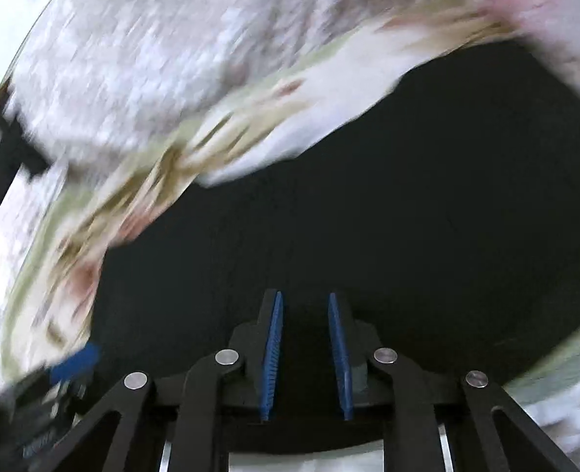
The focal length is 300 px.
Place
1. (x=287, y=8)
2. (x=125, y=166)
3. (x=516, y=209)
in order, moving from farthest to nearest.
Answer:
(x=125, y=166), (x=287, y=8), (x=516, y=209)

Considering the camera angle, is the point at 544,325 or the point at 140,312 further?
the point at 140,312

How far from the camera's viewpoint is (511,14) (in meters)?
0.177

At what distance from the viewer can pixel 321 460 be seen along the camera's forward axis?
11.4 cm

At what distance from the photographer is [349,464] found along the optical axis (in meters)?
0.109

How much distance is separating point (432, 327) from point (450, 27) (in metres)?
0.347

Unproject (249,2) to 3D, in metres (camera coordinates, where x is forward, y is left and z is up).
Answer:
(0.364, 0.068, 0.364)

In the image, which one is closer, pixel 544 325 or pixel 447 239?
pixel 544 325

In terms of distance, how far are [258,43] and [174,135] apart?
20.9cm

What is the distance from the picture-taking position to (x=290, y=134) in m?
0.270

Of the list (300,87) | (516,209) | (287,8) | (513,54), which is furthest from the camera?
(287,8)

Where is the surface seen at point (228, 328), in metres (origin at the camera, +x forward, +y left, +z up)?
(0.143, 0.031, -0.046)

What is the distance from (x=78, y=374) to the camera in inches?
6.51

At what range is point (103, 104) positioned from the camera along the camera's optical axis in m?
0.494

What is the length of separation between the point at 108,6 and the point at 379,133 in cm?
60.2

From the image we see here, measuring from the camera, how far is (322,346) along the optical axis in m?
0.113

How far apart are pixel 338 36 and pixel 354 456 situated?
1.721ft

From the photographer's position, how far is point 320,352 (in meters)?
0.112

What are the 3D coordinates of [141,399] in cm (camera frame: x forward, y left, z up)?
(6.1, 3.8, -4.1)

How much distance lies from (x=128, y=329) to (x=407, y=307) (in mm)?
194

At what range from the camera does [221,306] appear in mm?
151

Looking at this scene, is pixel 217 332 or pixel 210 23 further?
pixel 210 23

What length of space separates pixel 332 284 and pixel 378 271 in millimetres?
20
